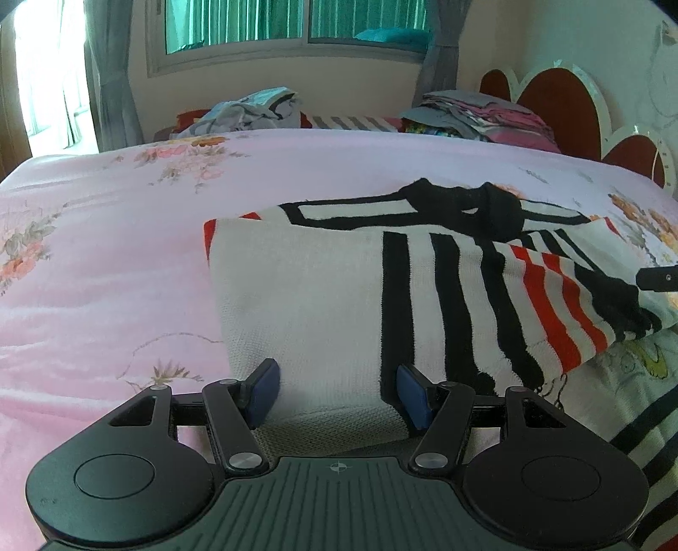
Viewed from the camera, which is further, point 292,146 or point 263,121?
point 263,121

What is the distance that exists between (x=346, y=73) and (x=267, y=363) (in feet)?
6.13

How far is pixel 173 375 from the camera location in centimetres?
15.5

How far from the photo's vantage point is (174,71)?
122.4cm

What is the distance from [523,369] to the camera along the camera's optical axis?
6.38 inches

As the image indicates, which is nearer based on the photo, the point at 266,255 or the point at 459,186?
the point at 266,255

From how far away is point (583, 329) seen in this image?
17.9 centimetres

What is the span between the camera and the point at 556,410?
0.07 m

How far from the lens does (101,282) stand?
19.6 centimetres

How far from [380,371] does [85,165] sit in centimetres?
50.8

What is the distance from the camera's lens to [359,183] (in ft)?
1.10

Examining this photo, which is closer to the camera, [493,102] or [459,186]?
[459,186]

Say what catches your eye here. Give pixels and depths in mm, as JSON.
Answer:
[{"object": "bed", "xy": [105, 262], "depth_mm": 212}, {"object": "sweater", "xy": [321, 296], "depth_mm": 192}]

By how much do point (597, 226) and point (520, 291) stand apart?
0.817 ft

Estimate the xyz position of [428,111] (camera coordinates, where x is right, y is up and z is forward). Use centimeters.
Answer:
(40.8, 84.0, 124.6)

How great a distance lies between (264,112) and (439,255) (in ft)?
4.07

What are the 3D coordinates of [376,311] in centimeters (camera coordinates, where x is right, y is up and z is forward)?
(2.2, -1.1, 18.8)

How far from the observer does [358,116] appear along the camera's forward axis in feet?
5.40
